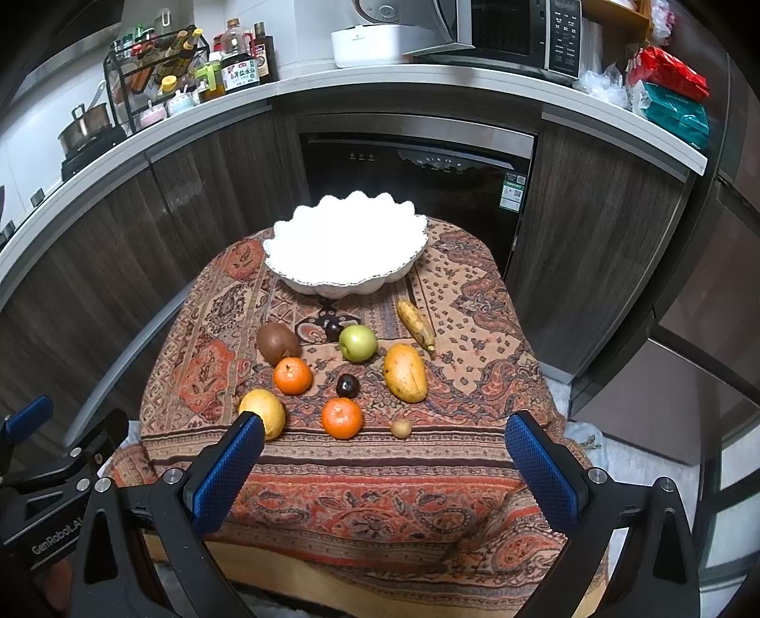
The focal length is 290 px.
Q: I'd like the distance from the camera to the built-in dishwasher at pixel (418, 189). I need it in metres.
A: I'd estimate 0.63 metres.
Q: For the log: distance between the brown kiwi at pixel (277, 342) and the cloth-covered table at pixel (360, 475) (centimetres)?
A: Around 19 centimetres.
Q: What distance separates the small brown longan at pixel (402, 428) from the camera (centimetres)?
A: Roughly 30 centimetres from the viewpoint.
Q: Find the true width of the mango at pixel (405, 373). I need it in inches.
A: I'd put it at 2 inches.
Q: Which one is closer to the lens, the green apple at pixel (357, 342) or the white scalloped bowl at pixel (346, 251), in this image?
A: Pretty sure it's the green apple.
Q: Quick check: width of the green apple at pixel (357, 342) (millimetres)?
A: Somewhere near 49 millimetres.
